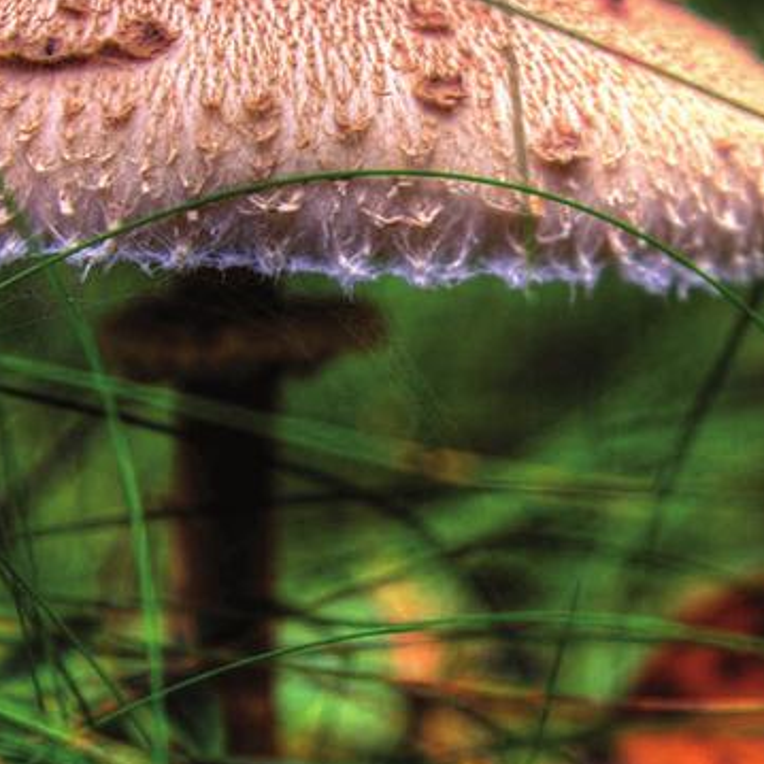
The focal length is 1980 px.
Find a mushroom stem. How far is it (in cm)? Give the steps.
Pixel: (230, 458)
Opposite edges: (230, 275), (230, 756)
Apparent size = 756 - 275 = 481 px
True size ~ 8.0 cm
Depth = focal length * true size / apparent size = 1980 * 8.0 / 481 = 32.9 cm
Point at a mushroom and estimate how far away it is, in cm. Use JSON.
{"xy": [226, 107], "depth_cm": 25.0}
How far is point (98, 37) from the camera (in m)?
0.25
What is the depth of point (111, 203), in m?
0.25
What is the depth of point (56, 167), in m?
0.25
